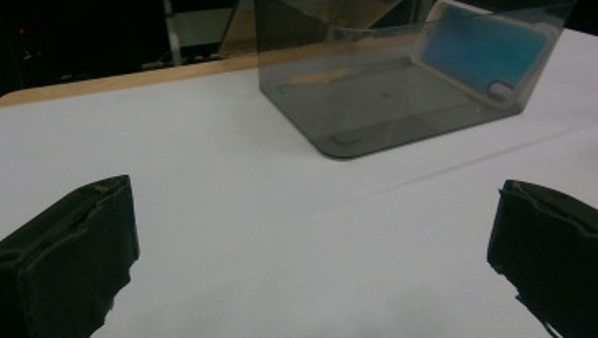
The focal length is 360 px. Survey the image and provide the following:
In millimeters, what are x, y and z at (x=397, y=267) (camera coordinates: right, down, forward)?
(54, 55, 201)

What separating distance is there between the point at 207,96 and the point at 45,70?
1.53m

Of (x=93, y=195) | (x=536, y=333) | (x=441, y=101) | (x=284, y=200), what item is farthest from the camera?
(x=441, y=101)

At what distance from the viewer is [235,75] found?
41.5 cm

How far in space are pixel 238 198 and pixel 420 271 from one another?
12.2 centimetres

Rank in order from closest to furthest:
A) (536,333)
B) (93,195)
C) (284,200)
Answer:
(93,195)
(536,333)
(284,200)

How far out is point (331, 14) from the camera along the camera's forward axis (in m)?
0.41

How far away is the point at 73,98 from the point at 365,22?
0.34 metres

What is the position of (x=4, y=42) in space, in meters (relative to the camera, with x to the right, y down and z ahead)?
(-0.979, -0.423, 1.140)

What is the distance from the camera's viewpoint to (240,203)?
0.786 feet

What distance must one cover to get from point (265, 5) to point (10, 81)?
130.7 cm

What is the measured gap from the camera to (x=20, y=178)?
0.826 feet

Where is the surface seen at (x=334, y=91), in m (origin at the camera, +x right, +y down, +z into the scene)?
(0.024, -0.053, 0.249)

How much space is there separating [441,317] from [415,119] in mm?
160

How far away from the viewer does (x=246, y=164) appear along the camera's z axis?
10.84 inches

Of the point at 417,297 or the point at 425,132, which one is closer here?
the point at 417,297

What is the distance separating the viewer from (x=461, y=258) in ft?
0.69

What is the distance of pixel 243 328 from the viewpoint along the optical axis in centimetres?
16.8

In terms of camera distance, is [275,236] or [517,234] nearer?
[517,234]

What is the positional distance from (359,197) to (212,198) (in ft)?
0.33

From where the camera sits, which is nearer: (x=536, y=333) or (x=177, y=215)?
(x=536, y=333)

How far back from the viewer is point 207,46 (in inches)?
66.76

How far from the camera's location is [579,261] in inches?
2.71
